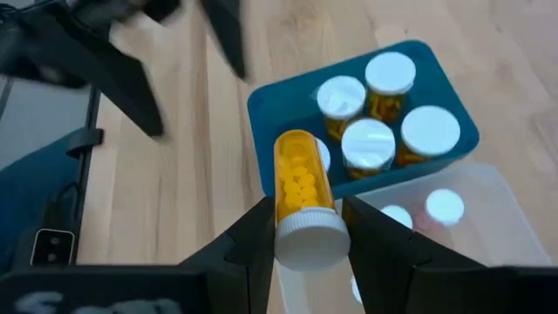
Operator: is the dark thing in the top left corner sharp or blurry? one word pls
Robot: Blurry
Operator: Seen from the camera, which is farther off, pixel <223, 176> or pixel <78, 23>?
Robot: Looks like pixel <223, 176>.
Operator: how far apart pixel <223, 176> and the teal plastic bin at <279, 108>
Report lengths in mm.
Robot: Roughly 105 millimetres.
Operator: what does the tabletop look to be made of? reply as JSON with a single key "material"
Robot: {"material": "wood"}
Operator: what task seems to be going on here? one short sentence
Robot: A gripper seems to be moving a pill bottle into or out of one of the bins.
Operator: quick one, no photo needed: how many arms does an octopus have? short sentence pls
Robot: An octopus has eight arms.
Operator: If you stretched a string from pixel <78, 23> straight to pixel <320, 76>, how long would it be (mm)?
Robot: Approximately 199 millimetres.
